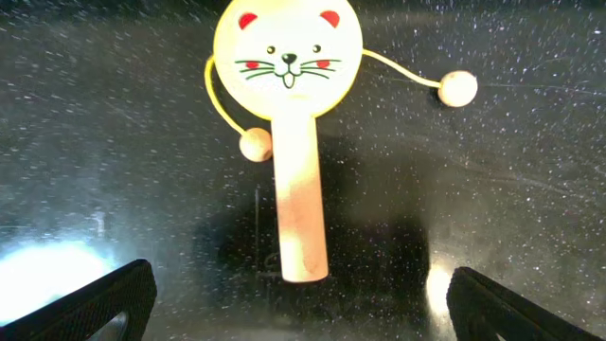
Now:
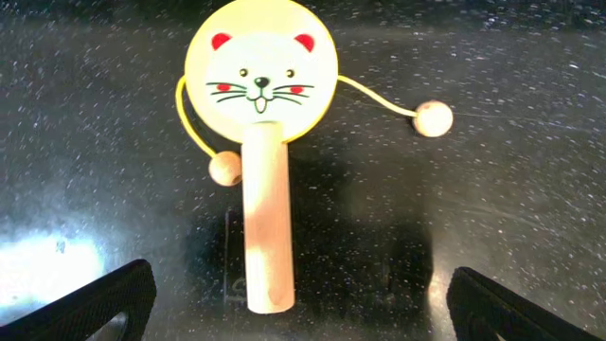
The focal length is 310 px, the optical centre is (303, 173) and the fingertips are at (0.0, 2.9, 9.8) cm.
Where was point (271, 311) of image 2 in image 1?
[306, 279]
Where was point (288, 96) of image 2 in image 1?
[315, 70]
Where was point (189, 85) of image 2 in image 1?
[218, 64]
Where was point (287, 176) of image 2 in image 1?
[316, 151]
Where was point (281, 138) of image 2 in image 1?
[310, 112]
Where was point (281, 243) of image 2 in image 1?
[313, 215]
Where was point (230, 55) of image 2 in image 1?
[257, 33]
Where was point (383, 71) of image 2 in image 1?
[407, 45]
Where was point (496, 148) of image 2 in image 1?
[521, 116]
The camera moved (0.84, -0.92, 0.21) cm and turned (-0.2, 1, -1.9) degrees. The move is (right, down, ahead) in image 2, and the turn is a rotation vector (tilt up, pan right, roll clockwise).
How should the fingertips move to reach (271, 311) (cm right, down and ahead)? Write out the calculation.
In image 1: (306, 279)
Lens distortion: small
Corrected for the turn = (306, 279) rotated by (0.2, -1, 1.9) degrees = (297, 278)
Parallax in y = 278 - 311 = -33 px
Pixels from centre = 278 - 173 = 105 px
Depth = (focal length * move down - pixels from centre * move ahead) / parallax = (310 * (-0.92) - 105 * 0.21) / (-33) = (-285.2 - 22.05) / (-33) = -307.25 / (-33) = 9.3 cm
Right of the camera = (x - centre x) * depth / focal length = (271 - 303) * 9.3 / 310 = -1.0 cm
Down from the camera = (y - centre y) * depth / focal length = (311 - 173) * 9.3 / 310 = 4.1 cm
Offset = (right, down, depth) - fingertips = (-1.0, 4.1, 9.3) - (0.0, 2.9, 9.8) = (-1.0, 1.2, -0.5) cm
Between the fingers? yes
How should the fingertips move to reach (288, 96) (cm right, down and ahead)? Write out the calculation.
In image 1: (315, 70)
Lens distortion: small
Corrected for the turn = (315, 70) rotated by (0.2, -1, 1.9) degrees = (313, 69)
Parallax in y = 69 - 96 = -27 px
Pixels from centre = 69 - 173 = -104 px
Depth = (focal length * move down - pixels from centre * move ahead) / parallax = (310 * (-0.92) - (-104) * 0.21) / (-27) = (-285.2 - (-21.84)) / (-27) = -263.36 / (-27) = 9.8 cm
Right of the camera = (x - centre x) * depth / focal length = (288 - 303) * 9.8 / 310 = -0.5 cm
Down from the camera = (y - centre y) * depth / focal length = (96 - 173) * 9.8 / 310 = -2.4 cm
Offset = (right, down, depth) - fingertips = (-0.5, -2.4, 9.8) - (0.0, 2.9, 9.8) = (-0.5, -5.3, 0.0) cm
Between the fingers? no
